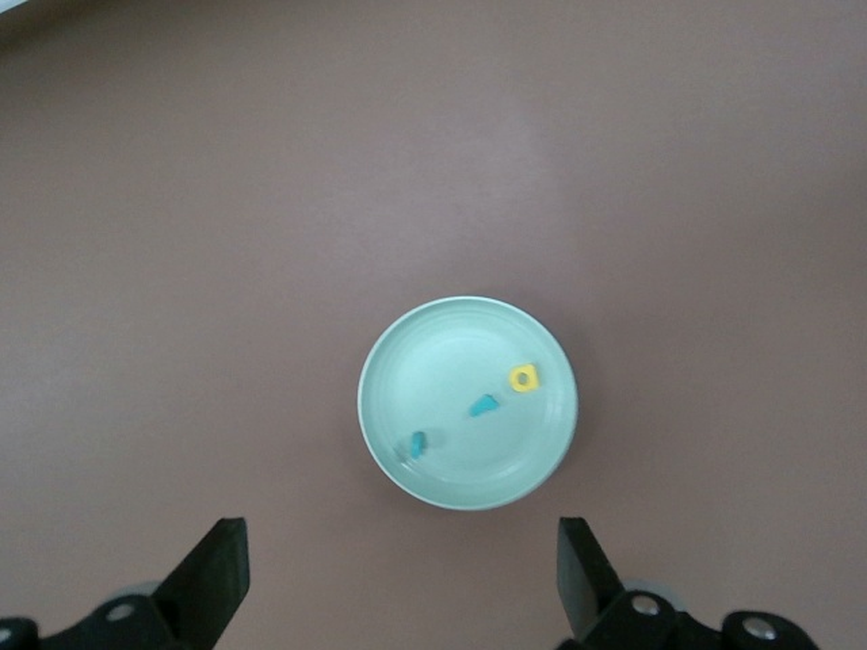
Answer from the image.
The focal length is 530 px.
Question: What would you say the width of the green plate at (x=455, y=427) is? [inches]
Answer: The green plate at (x=455, y=427) has a width of 7.8 inches.

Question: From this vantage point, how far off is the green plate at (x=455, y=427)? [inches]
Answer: The camera sees the green plate at (x=455, y=427) at a depth of 19.6 inches.

